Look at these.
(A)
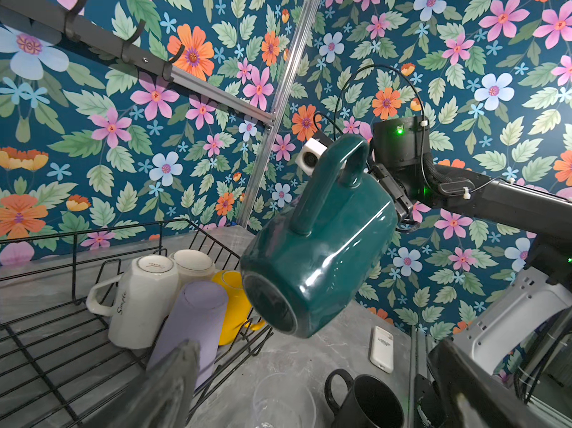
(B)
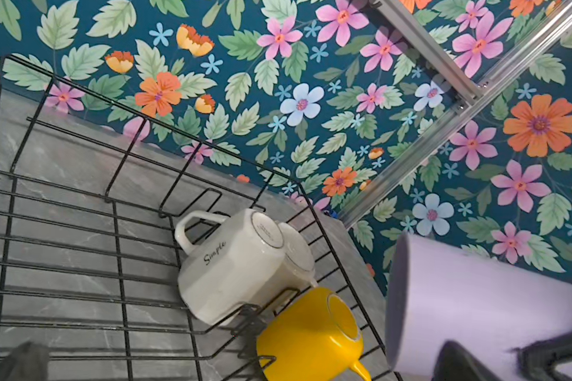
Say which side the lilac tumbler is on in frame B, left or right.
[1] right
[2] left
[1]
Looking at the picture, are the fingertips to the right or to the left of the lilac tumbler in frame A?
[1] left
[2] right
[2]
